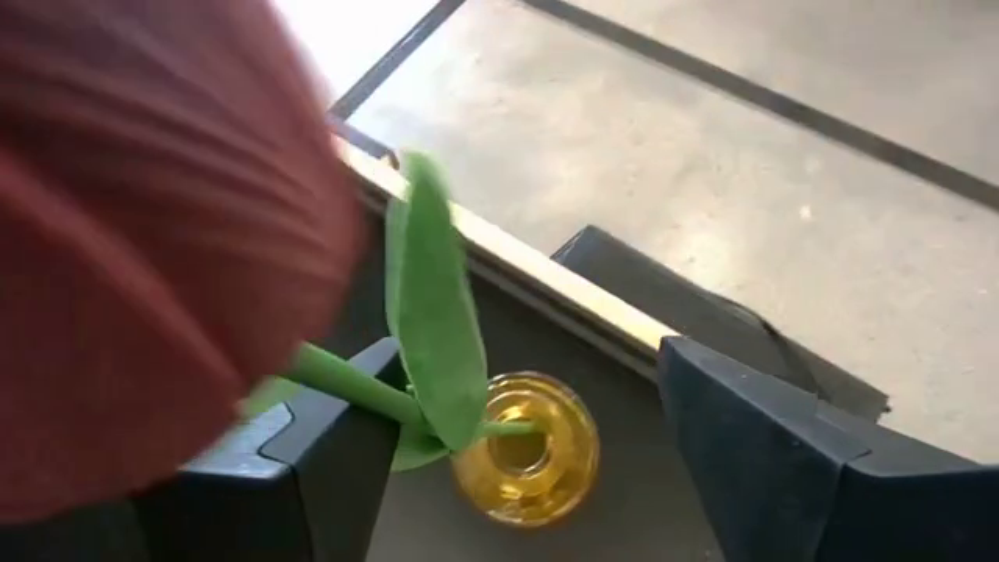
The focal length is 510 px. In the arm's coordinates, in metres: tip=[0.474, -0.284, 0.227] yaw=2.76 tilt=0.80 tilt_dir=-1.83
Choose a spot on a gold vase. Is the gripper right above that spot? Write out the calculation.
Gold vase: pixel (525, 475)
Where the gripper would land: (556, 446)
Error right in the picture ≈ -0.015 m
Error up in the picture ≈ -0.013 m
Picture right, in the arm's axes = (cos(yaw), sin(yaw)) = (cos(2.76), sin(2.76)) = (-0.928, 0.372)
Picture up, in the arm's axes = (-sin(yaw), cos(yaw)) = (-0.372, -0.928)
Move = error right × picture right + error up × picture up = -0.015 × (-0.928, 0.372) + (-0.013) × (-0.372, -0.928) = (0.019, 0.006) m
New position = tip + move = (0.474, -0.284) + (0.019, 0.006) = (0.493, -0.278) m
Distance to move = √(0.019² + 0.006²) = 0.01992 m
Lined up (within 0.02 m)? 0.01992 < 0.02, so yes
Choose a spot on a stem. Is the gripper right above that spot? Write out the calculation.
Stem: pixel (320, 372)
Where the gripper would land: (556, 446)
Error right in the picture ≈ -0.032 m
Error up in the picture ≈ -0.011 m (measured in the arm's xy plane; from this camera angle, the point appears above the landing spot)
Picture right, in the arm's axes = (cos(yaw), sin(yaw)) = (cos(2.76), sin(2.76)) = (-0.928, 0.372)
Picture up, in the arm's axes = (-sin(yaw), cos(yaw)) = (-0.372, -0.928)
Move = error right × picture right + error up × picture up = -0.032 × (-0.928, 0.372) + (-0.011) × (-0.372, -0.928) = (0.034, -0.002) m
New position = tip + move = (0.474, -0.284) + (0.034, -0.002) = (0.508, -0.286) m
Distance to move = √(0.034² + (-0.002)²) = 0.034 m
Lined up (within 0.02 m)? 0.034 ≥ 0.02, so no
